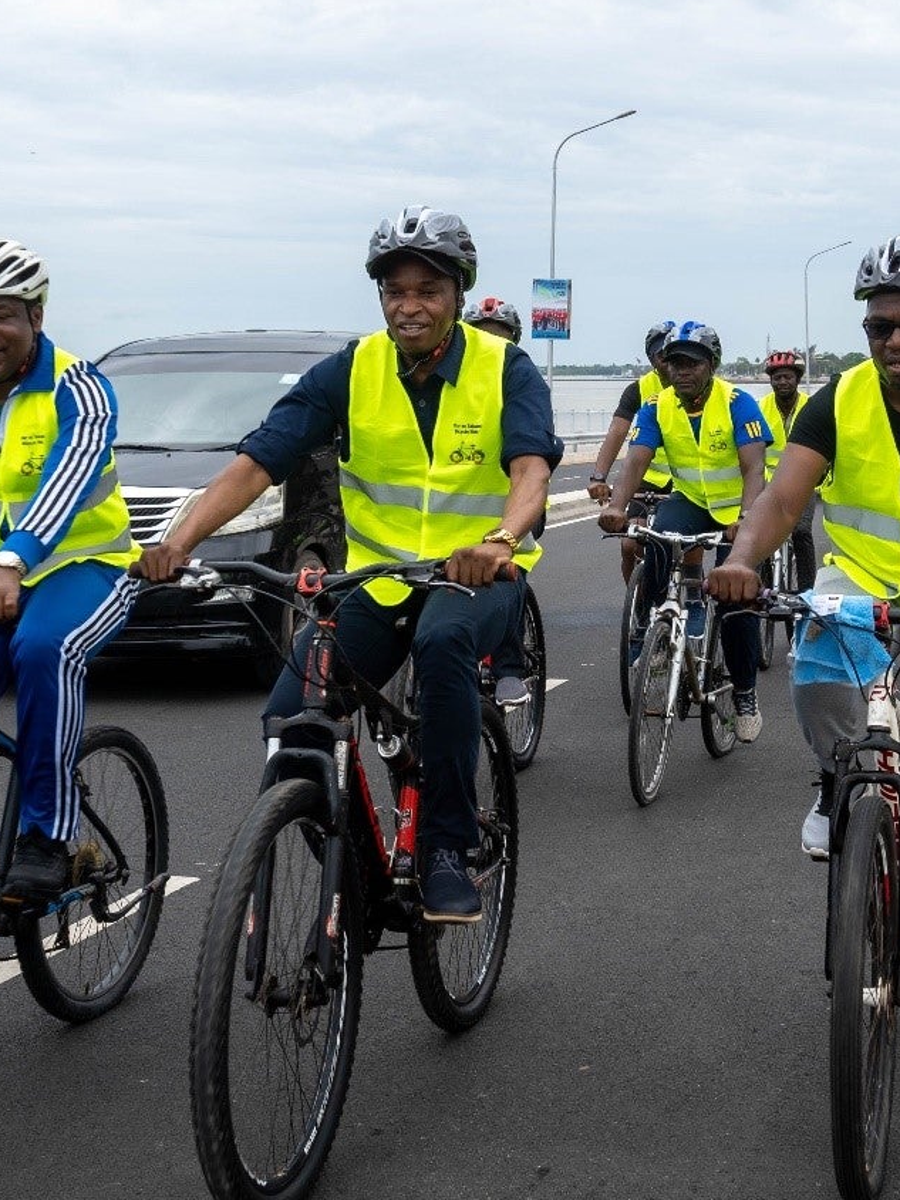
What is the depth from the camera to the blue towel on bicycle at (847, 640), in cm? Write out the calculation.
Edges: (791, 656), (891, 656)
Real size across the view ≈ 24.2 cm
Size in the image = 891 - 791 = 100 px
Focal length ≈ 1930 px
Depth = focal length * real size / size in the image = 1930 * 24.2 / 100 = 467.1 cm
